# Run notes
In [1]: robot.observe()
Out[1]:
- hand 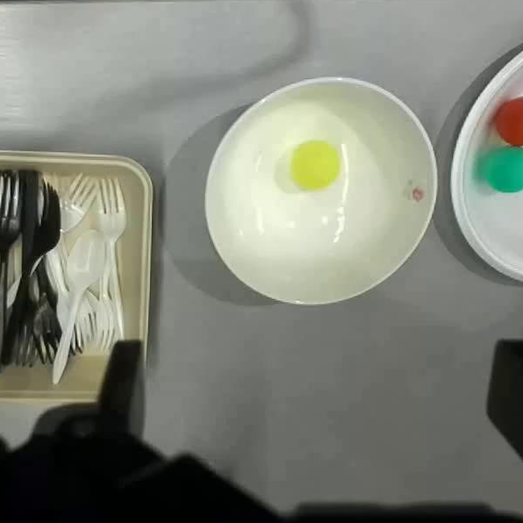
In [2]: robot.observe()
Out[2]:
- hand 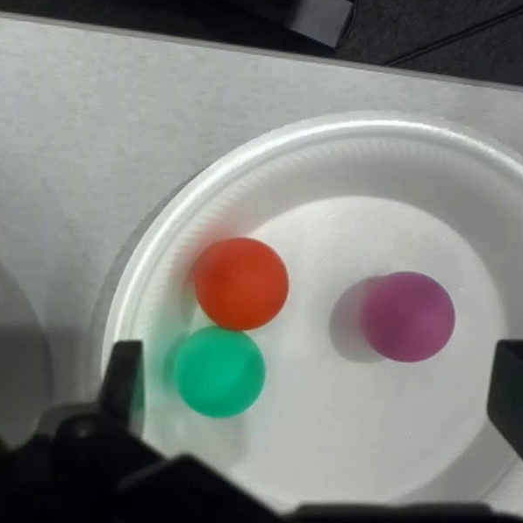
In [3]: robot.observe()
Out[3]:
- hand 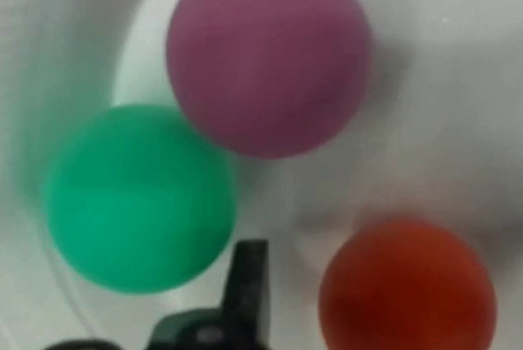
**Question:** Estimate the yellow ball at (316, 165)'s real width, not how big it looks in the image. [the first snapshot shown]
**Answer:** My estimate is 42 millimetres.

